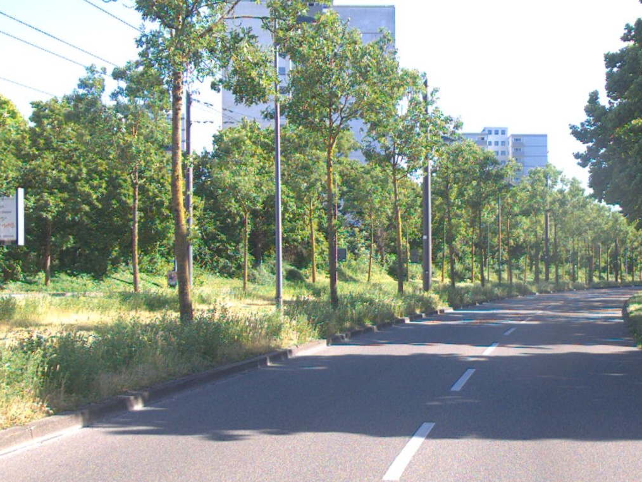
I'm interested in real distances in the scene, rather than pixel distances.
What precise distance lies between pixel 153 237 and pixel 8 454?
58.9 meters

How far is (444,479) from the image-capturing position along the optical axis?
7525 mm

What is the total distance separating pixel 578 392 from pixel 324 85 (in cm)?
1378

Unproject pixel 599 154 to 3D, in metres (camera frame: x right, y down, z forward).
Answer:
(12.34, -3.66, 44.50)

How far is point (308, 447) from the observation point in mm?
8977

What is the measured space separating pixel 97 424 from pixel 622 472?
5141mm

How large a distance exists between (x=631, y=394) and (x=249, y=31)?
29.6 feet

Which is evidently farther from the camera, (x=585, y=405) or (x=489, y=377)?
(x=489, y=377)

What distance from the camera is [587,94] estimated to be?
47.1 meters

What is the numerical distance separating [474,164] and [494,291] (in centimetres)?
927

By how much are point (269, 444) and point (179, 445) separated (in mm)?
788

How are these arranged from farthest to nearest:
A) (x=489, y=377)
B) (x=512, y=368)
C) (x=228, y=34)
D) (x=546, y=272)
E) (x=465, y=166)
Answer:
(x=546, y=272)
(x=465, y=166)
(x=228, y=34)
(x=512, y=368)
(x=489, y=377)

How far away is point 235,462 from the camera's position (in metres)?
8.30

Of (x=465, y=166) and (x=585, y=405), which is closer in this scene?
(x=585, y=405)

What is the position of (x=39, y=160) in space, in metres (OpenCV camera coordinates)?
(-15.70, -4.27, 59.32)

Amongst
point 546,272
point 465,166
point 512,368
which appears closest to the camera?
point 512,368

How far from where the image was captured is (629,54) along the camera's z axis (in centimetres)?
2679

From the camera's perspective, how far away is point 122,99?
37773 mm

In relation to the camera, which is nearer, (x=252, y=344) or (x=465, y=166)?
(x=252, y=344)

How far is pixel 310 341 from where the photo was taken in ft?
64.6

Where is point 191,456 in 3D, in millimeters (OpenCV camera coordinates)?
(-1073, 1707, 8594)

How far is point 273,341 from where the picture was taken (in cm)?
1802

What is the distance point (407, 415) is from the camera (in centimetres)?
1086
